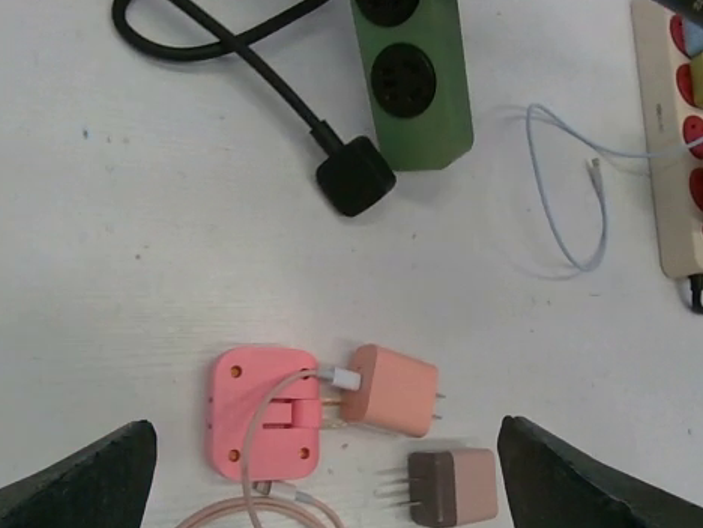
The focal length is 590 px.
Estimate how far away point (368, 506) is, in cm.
32.2
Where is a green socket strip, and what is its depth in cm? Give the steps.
Pixel: (403, 3)
Edges: (365, 70), (463, 59)
Size in the image = √((463 − 365)² + (70 − 59)²) = 99 px
Physical size ≈ 5.1 cm
Depth = focal length × physical size ÷ size in the image = 590 × 5.1 ÷ 99 = 30.4 cm
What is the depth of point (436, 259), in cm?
36.6
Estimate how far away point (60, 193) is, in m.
0.27
